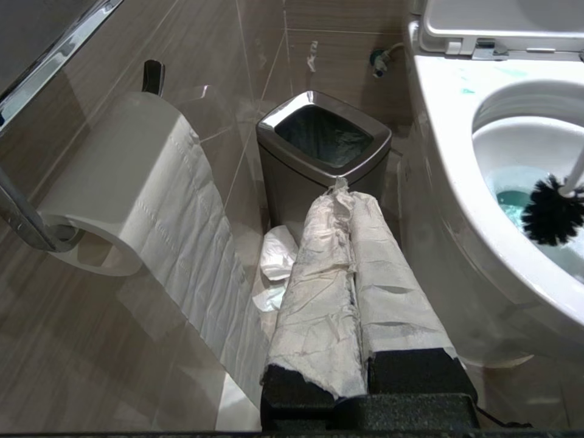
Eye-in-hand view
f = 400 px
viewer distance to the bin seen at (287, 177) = 73.1 cm.
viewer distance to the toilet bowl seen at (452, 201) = 46.8 cm.
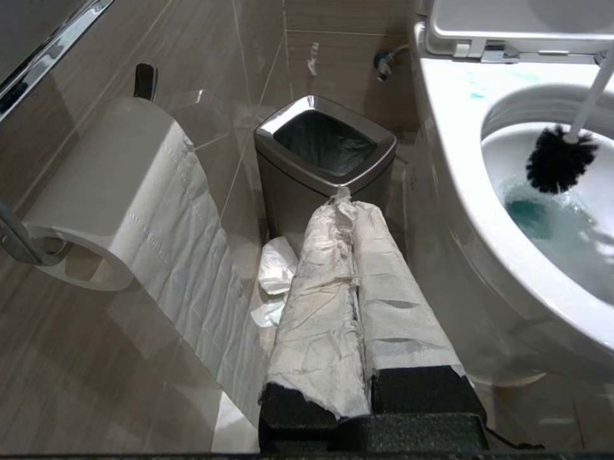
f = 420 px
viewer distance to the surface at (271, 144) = 71.8 cm.
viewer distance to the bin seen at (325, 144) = 81.5 cm.
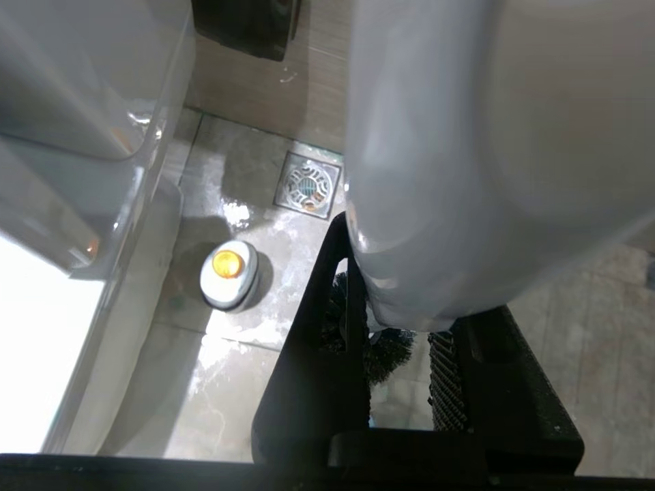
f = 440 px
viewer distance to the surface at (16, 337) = 29.7 cm.
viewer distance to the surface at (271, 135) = 78.3 cm.
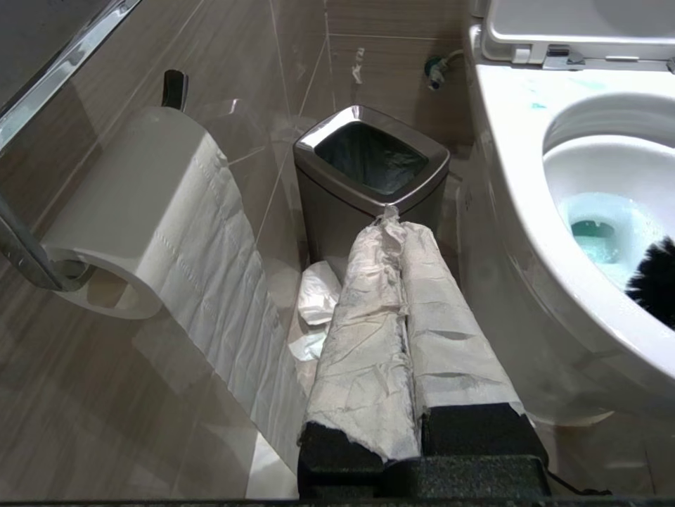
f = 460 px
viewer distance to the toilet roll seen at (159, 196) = 23.1 cm.
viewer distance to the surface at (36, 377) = 27.3 cm.
